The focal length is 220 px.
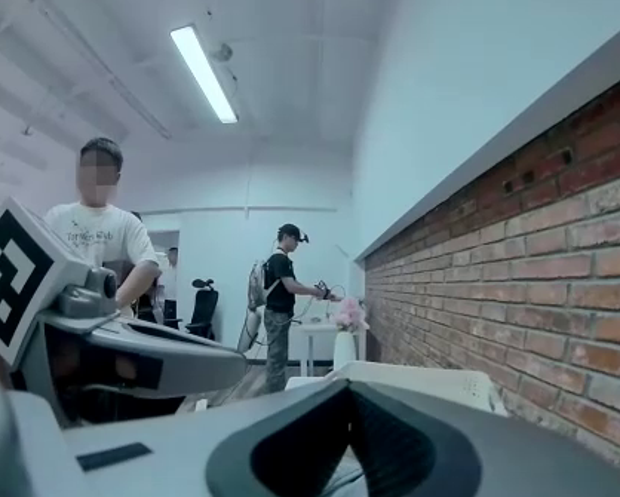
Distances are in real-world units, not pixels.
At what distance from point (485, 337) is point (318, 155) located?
123.32 inches

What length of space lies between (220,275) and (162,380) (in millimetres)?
3155

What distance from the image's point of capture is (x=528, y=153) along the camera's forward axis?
0.383m

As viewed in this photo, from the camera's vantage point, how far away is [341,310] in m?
0.687

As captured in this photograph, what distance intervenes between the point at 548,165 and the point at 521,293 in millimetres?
319

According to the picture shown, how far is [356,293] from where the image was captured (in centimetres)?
272.5

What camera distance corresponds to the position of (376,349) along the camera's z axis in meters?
1.930

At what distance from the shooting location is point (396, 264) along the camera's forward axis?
1.485 m

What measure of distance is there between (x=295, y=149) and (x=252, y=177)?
0.728 meters

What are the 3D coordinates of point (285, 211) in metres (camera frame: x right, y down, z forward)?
(-0.336, -0.503, 3.090)

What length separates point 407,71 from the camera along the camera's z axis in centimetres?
87.8

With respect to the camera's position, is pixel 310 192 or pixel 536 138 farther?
pixel 310 192

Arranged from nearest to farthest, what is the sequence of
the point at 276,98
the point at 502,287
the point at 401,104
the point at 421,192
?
1. the point at 502,287
2. the point at 421,192
3. the point at 401,104
4. the point at 276,98

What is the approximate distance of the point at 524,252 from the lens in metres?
0.400

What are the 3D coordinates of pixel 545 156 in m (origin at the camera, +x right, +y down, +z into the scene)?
(0.522, -0.237, 0.333)

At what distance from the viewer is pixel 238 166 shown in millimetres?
3225

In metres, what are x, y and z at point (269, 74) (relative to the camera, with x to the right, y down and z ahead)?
(-0.493, -1.846, 2.154)

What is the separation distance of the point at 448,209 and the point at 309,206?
2.371m

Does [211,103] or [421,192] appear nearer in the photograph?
[421,192]

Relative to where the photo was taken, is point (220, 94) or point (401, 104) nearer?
point (401, 104)

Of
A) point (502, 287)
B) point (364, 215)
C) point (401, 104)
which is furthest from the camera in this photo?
point (364, 215)

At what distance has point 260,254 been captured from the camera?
3.032 metres

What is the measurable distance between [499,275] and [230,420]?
702mm
